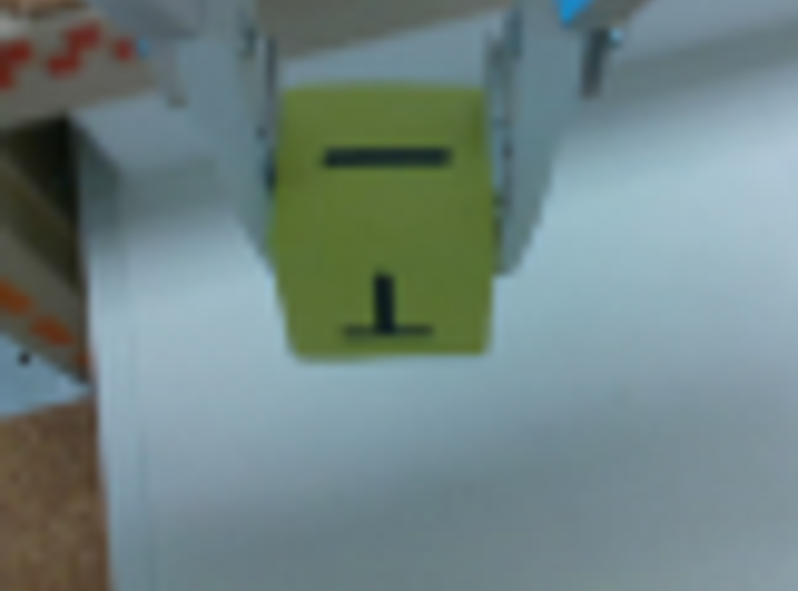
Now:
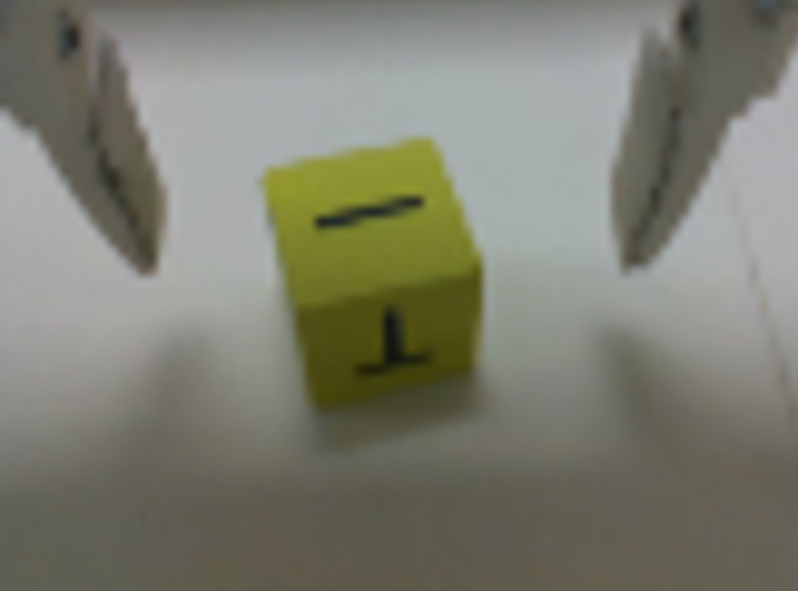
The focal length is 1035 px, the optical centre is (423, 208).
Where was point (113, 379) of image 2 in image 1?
[396, 549]
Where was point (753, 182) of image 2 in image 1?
out of view
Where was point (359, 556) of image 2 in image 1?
out of view
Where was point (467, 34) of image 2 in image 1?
[573, 167]
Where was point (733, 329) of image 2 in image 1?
out of view
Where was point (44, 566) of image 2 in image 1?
out of view
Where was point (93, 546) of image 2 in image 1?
out of view
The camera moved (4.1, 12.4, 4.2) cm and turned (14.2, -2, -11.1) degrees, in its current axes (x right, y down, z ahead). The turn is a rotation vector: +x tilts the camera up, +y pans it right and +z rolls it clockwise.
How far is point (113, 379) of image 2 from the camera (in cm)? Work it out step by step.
Match in image 1: (396, 549)
Lens distortion: small
Corrected for the turn = (396, 549) rotated by (-14.2, 2, 11.1) degrees = (331, 853)
Disparity in y = 853 − 379 = 474 px
Pixels from centre = 853 − 208 = 645 px
Depth = (focal length × move down − pixels from centre × move ahead) ÷ disparity = (1035 × 12.4 − 645 × 4.2) ÷ 474 = (12834 − 2709) ÷ 474 = 10125 ÷ 474 = 21.4 cm
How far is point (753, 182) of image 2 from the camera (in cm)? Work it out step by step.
Match in image 1: out of view, so can't triangulate
Estimated depth ≈ 24.1 cm
